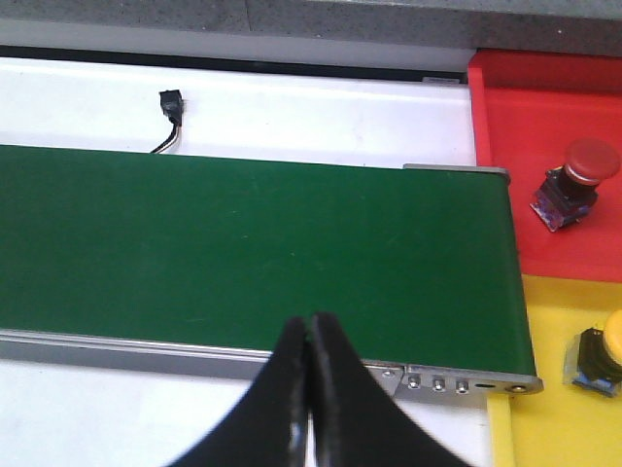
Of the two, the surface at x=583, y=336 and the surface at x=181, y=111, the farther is the surface at x=181, y=111.
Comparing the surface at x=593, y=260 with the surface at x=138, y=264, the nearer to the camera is the surface at x=138, y=264.
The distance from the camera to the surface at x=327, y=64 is 517 mm.
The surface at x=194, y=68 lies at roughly 528 mm from the camera.
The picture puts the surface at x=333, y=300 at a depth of 307 mm.
